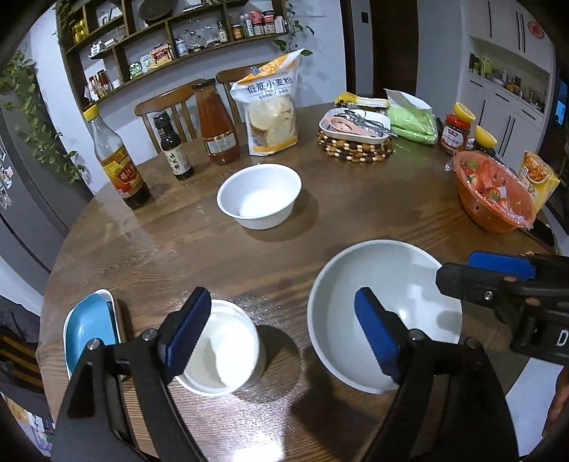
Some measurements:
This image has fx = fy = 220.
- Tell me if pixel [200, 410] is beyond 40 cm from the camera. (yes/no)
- No
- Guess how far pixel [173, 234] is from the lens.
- Approx. 32.7 cm
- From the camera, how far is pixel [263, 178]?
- Approx. 33.4 cm
